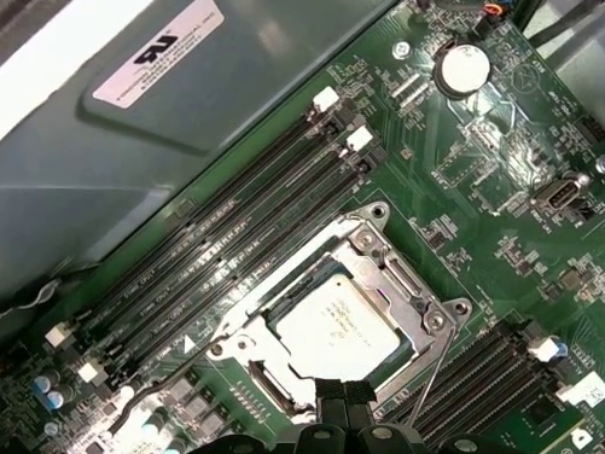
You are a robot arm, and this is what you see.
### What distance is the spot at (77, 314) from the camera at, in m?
0.213 meters

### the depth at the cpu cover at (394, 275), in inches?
8.0 inches

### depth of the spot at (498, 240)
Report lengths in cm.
20.6 centimeters

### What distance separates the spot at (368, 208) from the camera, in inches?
8.1 inches

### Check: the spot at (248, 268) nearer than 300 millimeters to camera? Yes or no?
Yes

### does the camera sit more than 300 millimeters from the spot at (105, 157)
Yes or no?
No

